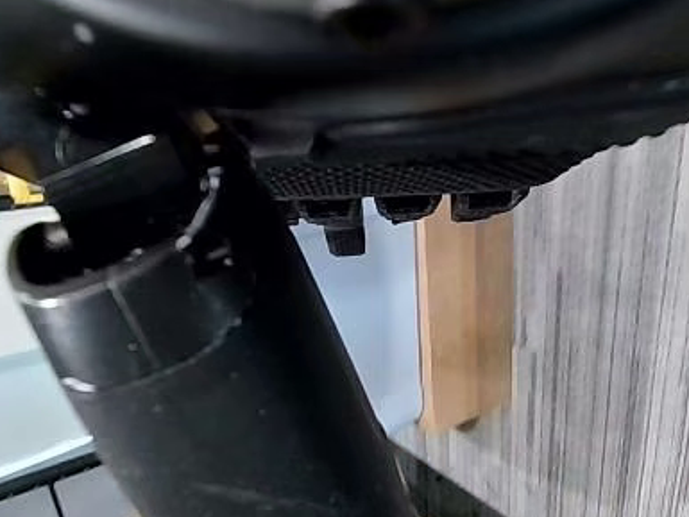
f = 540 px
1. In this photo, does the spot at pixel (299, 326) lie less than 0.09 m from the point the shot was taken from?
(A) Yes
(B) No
(A)
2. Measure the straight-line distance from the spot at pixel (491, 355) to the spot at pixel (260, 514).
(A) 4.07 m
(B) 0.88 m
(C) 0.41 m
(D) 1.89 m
(B)
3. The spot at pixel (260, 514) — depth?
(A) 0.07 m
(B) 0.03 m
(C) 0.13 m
(A)
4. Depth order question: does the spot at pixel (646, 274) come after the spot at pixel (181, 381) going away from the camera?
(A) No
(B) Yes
(B)
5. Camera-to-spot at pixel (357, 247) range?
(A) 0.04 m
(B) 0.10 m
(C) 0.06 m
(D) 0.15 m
(D)
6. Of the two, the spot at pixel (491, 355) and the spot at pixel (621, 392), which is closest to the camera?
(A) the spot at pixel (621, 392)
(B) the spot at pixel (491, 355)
(A)
